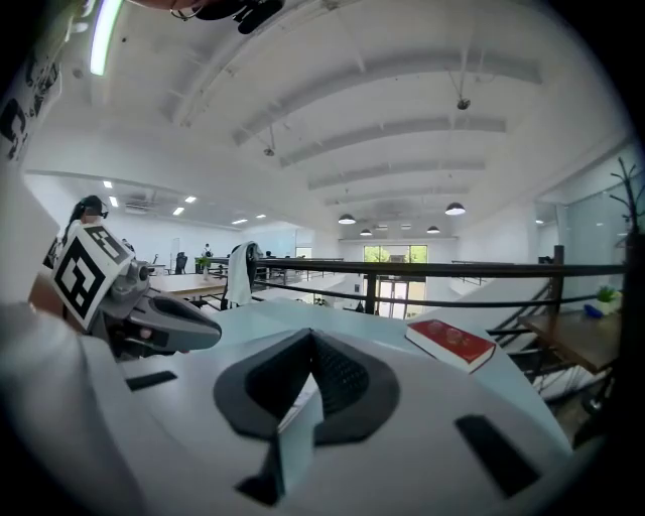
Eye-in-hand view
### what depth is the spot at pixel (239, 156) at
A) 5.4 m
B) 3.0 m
B

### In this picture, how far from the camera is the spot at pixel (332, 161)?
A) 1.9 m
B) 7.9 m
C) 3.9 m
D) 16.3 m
C

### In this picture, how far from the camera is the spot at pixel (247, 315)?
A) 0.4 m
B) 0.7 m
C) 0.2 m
B

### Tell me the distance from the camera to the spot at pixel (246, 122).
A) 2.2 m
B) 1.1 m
A

